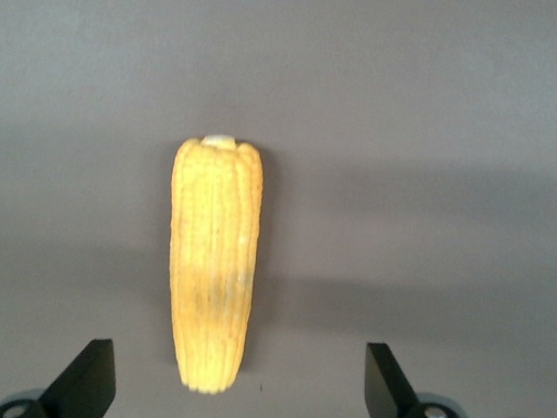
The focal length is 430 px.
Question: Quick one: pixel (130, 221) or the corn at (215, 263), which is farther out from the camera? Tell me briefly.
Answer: Pixel (130, 221) lies farther out.

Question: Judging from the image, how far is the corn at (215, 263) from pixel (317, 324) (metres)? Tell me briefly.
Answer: Best guess: 0.094 m.

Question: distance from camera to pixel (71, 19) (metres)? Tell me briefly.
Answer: I'd estimate 0.245 m.

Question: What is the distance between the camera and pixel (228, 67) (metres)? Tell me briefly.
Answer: Depth: 0.249 m.

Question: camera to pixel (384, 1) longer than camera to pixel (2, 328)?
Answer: No.

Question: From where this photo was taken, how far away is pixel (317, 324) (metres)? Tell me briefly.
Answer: 0.286 m or so.

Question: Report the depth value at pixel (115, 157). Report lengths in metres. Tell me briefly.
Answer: Approximately 0.264 m.

